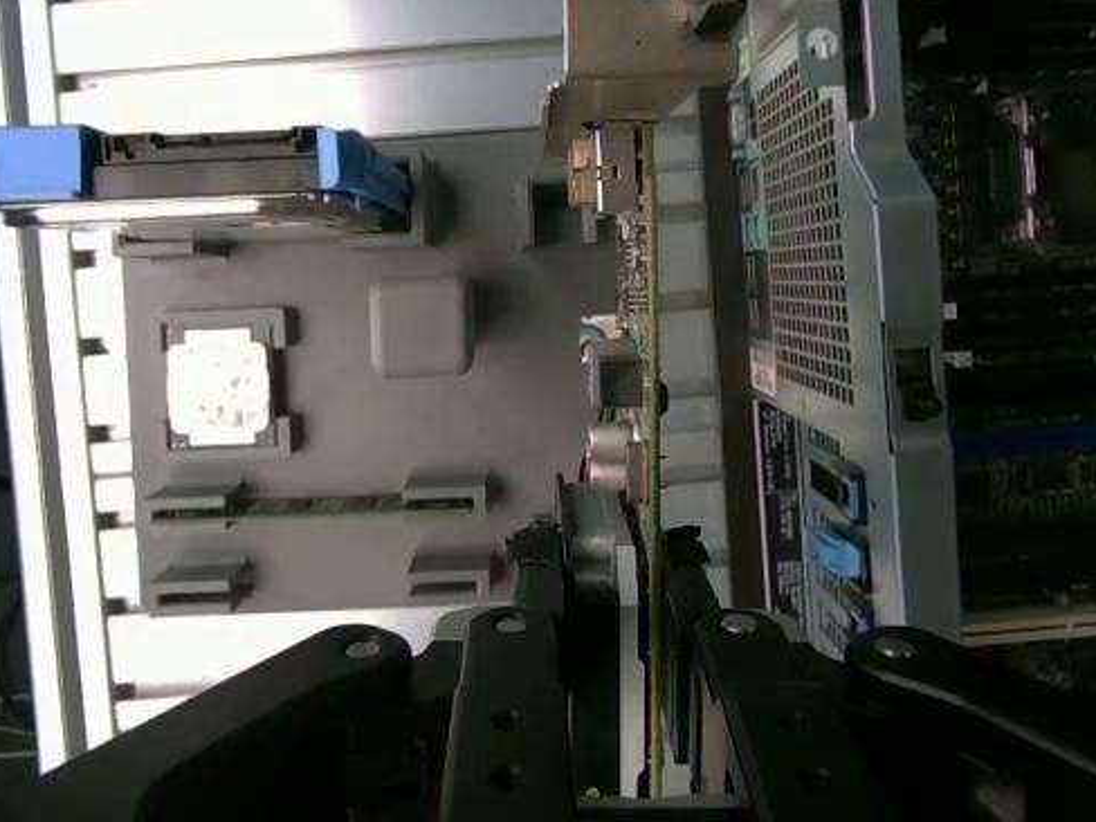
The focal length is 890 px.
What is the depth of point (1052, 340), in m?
0.384
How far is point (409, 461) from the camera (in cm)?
39.8
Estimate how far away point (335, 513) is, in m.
0.372
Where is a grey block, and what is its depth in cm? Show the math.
Position in the image: (418, 315)
Endpoints: (372, 330), (471, 325)
Span in the image = √((471 - 372)² + (330 - 325)²) = 99 px
Real span ≈ 2.9 cm
Depth = focal length · real span / span in the image = 890 · 2.9 / 99 = 26.1 cm
